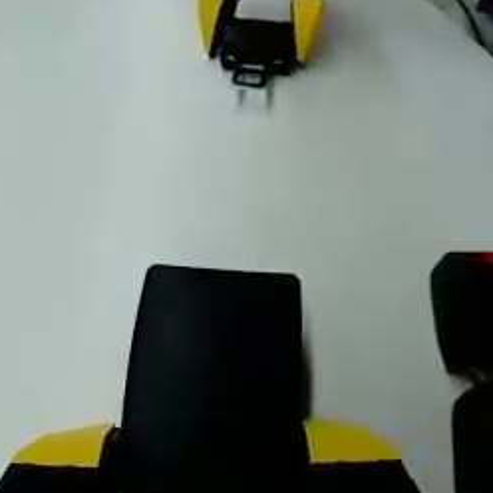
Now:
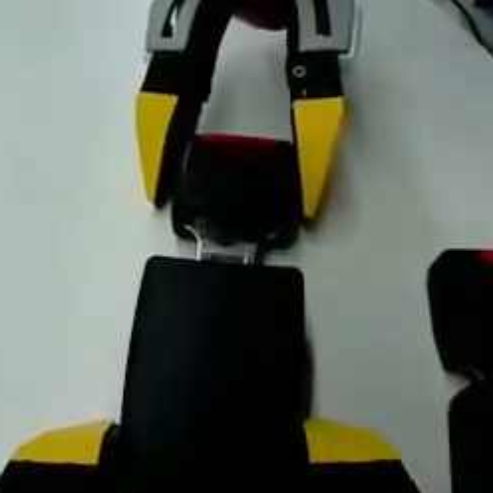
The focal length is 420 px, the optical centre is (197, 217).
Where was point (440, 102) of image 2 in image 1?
[443, 105]
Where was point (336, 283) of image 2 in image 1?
[338, 285]
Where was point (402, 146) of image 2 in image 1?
[405, 149]
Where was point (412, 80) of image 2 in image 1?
[415, 83]
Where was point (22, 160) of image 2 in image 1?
[27, 164]
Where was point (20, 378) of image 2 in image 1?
[23, 379]
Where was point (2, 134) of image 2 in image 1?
[7, 138]
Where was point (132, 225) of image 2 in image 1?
[135, 228]
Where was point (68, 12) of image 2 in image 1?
[73, 19]
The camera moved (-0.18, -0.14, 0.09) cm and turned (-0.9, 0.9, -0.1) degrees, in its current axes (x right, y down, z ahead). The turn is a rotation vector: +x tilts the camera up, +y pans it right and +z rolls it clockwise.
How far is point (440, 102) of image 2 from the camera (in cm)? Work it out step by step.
Same point in image 1: (443, 105)
Lens distortion: too large to triangulate
Depth ≈ 24.1 cm
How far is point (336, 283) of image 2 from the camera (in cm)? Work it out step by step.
Same point in image 1: (338, 285)
Lens distortion: too large to triangulate
Depth ≈ 15.7 cm
